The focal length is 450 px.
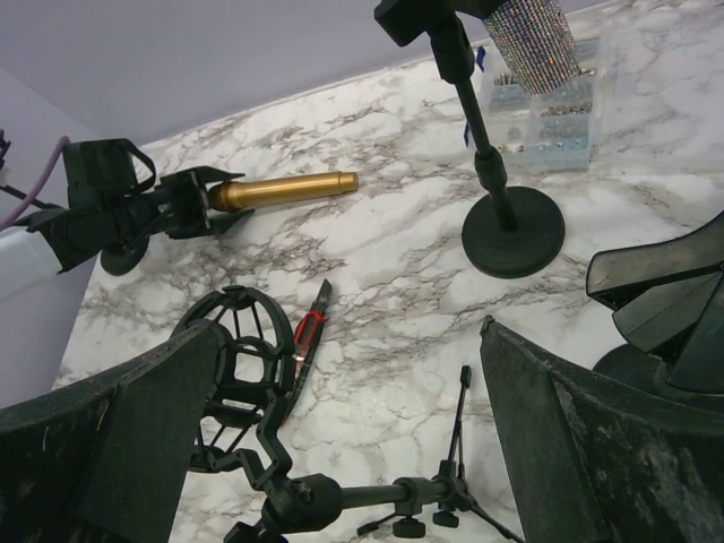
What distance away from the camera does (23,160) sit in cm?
78.5

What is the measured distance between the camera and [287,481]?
18.8 centimetres

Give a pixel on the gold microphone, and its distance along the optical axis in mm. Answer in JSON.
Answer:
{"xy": [283, 189], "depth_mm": 641}

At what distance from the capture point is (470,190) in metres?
0.545

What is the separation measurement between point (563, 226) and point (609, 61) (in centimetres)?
22.8

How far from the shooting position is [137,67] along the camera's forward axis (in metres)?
0.748

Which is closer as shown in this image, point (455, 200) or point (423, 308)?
point (423, 308)

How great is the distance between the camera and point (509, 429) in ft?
0.395

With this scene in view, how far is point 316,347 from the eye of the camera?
551mm

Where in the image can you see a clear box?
[543, 125]

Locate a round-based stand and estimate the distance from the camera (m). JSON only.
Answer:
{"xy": [513, 233], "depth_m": 0.481}

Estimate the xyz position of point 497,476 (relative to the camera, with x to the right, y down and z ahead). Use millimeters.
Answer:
(124, 191, 414)

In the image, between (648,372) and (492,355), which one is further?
(648,372)

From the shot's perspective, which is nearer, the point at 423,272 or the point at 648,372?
the point at 648,372

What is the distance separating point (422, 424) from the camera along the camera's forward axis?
0.462m

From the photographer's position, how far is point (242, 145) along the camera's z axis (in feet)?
2.555

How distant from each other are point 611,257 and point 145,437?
0.148 m

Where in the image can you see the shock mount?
(232, 373)

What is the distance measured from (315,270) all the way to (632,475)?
547mm

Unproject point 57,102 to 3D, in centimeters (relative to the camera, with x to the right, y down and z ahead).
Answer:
(-59.2, -33.0, 84.4)

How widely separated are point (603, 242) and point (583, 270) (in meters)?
0.037
